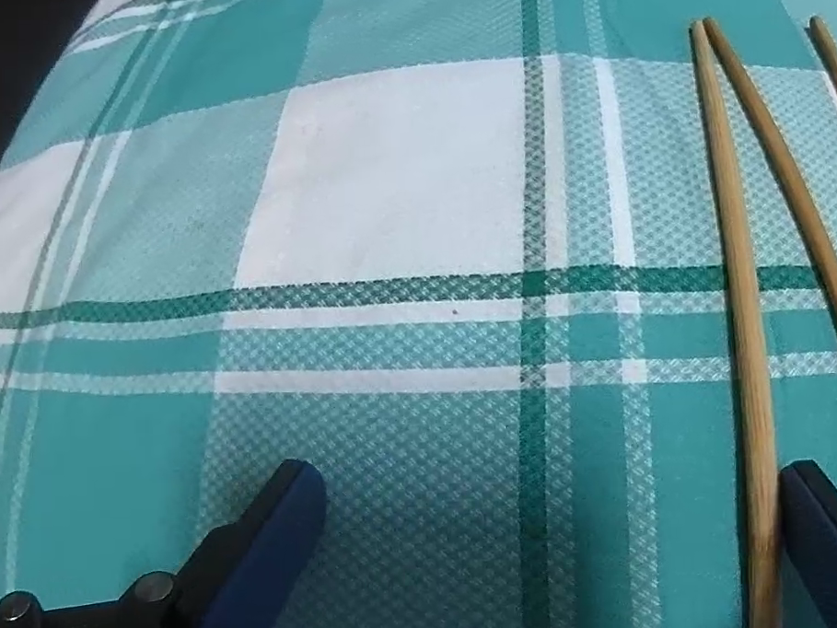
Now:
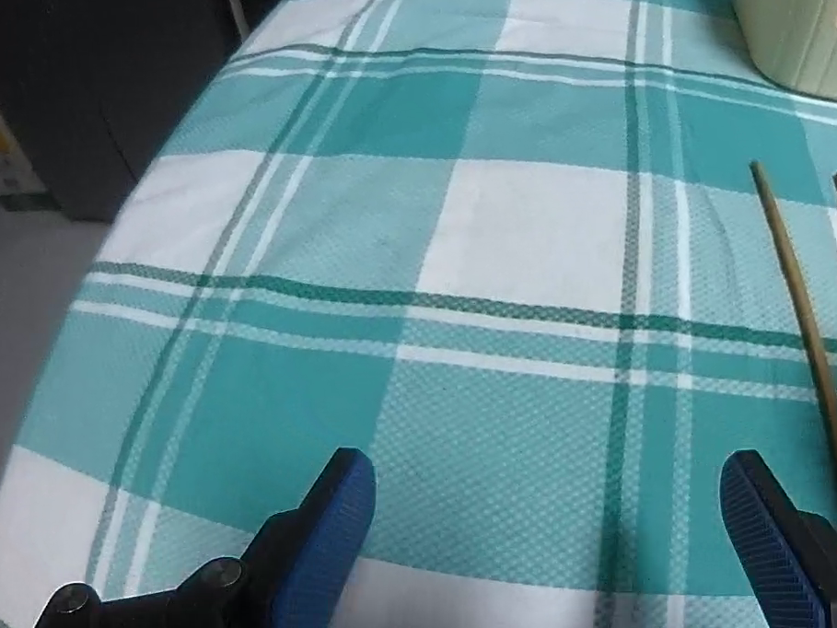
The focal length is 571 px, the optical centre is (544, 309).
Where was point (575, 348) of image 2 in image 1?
[456, 340]
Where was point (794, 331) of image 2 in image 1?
[800, 262]
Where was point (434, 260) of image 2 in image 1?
[255, 236]
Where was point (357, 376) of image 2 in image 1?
[171, 425]
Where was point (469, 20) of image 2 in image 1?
out of view
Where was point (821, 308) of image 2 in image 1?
[836, 219]
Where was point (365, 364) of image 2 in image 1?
[179, 406]
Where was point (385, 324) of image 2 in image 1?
[199, 344]
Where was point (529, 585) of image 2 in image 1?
out of view
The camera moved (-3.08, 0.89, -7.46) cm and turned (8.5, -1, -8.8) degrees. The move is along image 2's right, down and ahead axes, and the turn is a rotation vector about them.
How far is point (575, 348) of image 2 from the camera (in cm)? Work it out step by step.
Same point in image 1: (456, 340)
Lens distortion: small
With the camera's turn undone = (456, 340) rotated by (-8.5, 1, 8.8) degrees = (454, 412)
Disparity in x = 454 - 575 = -121 px
Pixels from centre = 454 - 544 = -90 px
Depth = (focal length * move right - pixels from centre * move ahead) / disparity = (571 * (-3.08) - (-90) * (-7.46)) / (-121) = (-1758.68 - 671.4) / (-121) = -2430.08 / (-121) = 20.1 cm
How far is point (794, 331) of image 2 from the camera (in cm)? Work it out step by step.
Same point in image 1: (800, 262)
Lens distortion: too large to triangulate
Depth ≈ 20.4 cm
